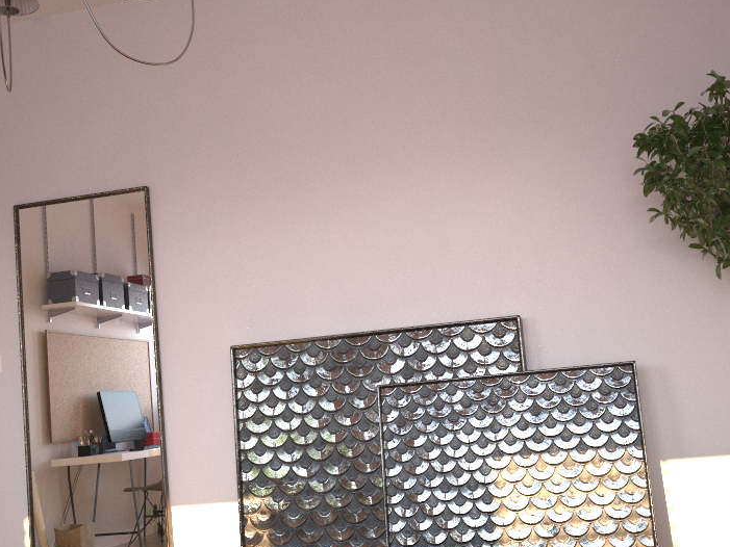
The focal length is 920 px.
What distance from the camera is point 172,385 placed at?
4.13 metres

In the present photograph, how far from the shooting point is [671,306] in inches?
143

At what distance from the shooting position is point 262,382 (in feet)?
12.9

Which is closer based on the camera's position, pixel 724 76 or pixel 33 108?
pixel 724 76

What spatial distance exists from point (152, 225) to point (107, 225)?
0.71 ft

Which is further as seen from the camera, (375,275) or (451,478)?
(375,275)

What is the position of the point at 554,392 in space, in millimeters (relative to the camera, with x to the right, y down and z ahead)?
(737, 464, 3553)

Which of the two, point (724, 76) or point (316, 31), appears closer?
point (724, 76)

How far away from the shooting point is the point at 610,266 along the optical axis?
12.2ft

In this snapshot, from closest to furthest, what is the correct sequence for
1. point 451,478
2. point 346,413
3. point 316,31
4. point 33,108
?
point 451,478
point 346,413
point 316,31
point 33,108

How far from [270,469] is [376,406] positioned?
527 mm

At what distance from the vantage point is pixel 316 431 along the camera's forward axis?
12.6ft

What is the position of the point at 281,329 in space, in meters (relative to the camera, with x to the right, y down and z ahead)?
(-0.36, 0.24, 4.04)

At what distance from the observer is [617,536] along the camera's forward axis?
3374 mm

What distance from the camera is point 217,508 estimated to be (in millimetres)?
4021

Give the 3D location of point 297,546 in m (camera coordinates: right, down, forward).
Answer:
(-0.28, 1.13, 3.78)

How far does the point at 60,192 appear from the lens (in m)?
4.37

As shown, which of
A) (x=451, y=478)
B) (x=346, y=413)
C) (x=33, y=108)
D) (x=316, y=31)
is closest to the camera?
(x=451, y=478)

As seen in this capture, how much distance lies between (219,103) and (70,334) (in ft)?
4.12

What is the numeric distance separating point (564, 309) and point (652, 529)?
93cm

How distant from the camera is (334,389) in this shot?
3.85 m

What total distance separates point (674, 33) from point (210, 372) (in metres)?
2.43

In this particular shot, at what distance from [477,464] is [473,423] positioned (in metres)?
0.16
